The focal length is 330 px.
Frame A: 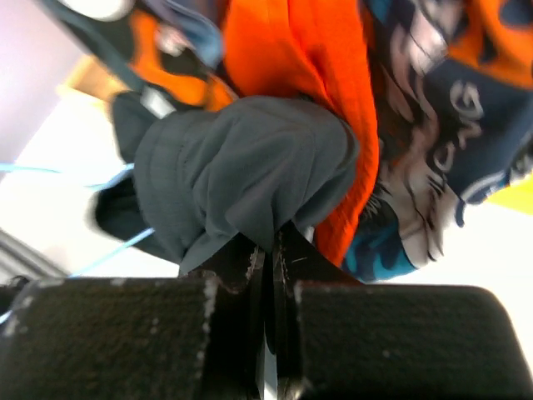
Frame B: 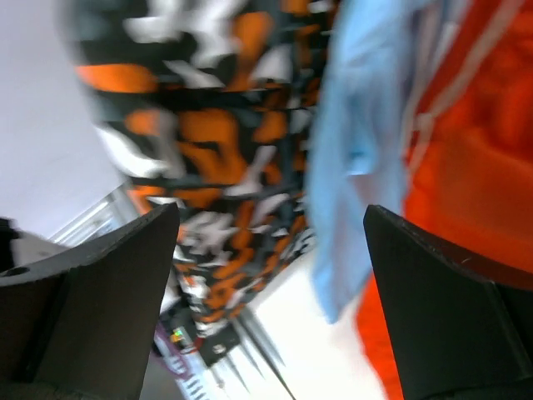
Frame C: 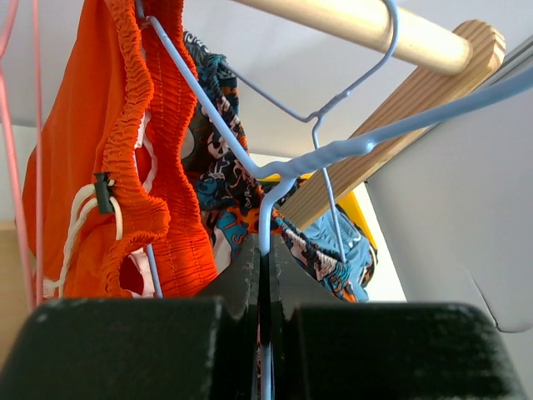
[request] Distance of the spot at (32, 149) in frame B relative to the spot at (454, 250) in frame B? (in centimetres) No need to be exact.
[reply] 61 cm.
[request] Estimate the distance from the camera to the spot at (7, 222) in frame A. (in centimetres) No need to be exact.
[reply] 55 cm.
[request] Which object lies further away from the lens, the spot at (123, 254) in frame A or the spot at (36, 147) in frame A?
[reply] The spot at (36, 147) in frame A.
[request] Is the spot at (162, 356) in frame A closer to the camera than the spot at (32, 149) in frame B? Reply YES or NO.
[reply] YES.
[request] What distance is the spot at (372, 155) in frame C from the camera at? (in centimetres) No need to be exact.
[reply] 33 cm.
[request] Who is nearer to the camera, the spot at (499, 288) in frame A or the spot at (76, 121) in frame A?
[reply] The spot at (499, 288) in frame A.
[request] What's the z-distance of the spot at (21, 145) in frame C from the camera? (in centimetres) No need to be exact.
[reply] 62 cm.
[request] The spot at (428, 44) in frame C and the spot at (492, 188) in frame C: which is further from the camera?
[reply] The spot at (492, 188) in frame C.
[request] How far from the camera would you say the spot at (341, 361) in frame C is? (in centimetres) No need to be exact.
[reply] 3 cm.
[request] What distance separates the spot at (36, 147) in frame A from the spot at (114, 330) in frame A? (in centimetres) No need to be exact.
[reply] 73 cm.
